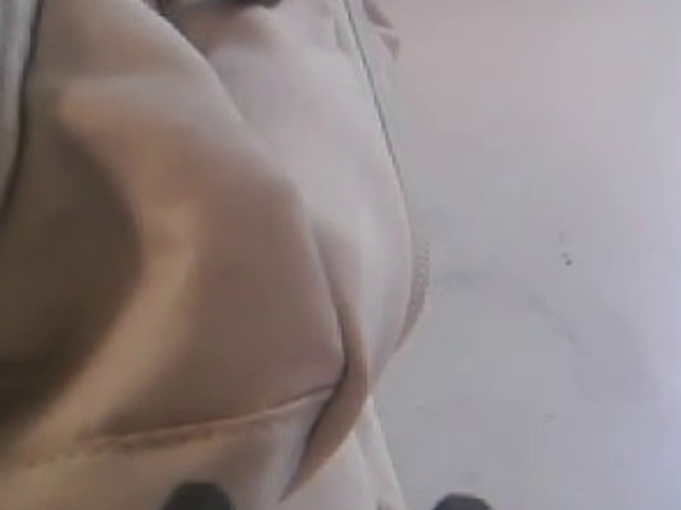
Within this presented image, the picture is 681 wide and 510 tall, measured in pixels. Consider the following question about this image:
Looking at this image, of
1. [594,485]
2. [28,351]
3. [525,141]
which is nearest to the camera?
[28,351]

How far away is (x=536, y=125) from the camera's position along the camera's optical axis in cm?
46.9

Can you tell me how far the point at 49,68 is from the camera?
0.607ft

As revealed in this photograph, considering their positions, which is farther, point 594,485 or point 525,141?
point 525,141

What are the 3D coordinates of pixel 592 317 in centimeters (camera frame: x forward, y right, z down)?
(36.4, 8.0, 2.0)

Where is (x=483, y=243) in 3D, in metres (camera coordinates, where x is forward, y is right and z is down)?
(0.398, 0.050, -0.004)

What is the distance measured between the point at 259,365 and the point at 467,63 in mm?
361

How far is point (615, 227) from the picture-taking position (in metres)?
0.41

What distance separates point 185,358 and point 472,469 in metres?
0.14

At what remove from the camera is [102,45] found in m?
0.19

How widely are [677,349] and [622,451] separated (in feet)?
0.17

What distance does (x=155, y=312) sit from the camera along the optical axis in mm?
179

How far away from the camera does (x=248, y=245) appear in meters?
0.17

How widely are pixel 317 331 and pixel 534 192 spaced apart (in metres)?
0.26

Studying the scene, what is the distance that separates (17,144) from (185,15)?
4.5 cm

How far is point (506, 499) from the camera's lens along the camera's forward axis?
0.969ft

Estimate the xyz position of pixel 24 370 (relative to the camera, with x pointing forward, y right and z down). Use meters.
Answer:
(0.197, -0.055, 0.020)

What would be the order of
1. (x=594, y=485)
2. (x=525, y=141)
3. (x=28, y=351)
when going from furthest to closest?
(x=525, y=141), (x=594, y=485), (x=28, y=351)

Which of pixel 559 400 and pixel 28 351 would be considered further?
pixel 559 400

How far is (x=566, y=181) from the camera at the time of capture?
43.3 centimetres

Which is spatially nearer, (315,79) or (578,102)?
(315,79)

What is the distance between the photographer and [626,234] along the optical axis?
1.323 feet
